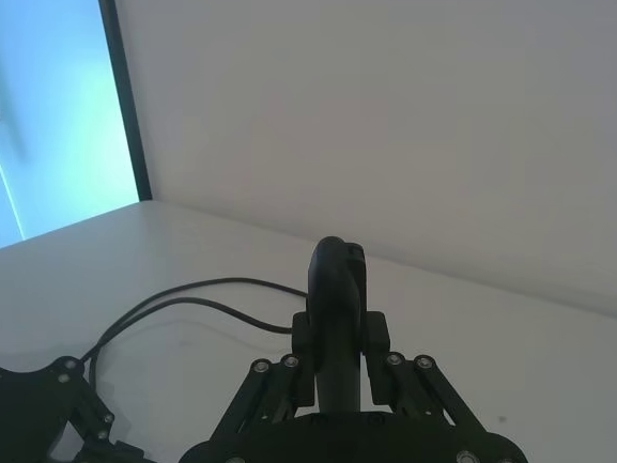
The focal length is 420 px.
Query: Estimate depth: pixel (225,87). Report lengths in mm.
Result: approx. 584 millimeters
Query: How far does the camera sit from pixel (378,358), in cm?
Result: approx. 15.4 centimeters
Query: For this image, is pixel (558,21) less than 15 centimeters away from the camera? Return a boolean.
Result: false
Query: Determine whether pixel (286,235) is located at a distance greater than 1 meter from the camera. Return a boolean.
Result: false
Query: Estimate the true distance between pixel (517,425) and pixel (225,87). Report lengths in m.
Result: approx. 0.518 meters
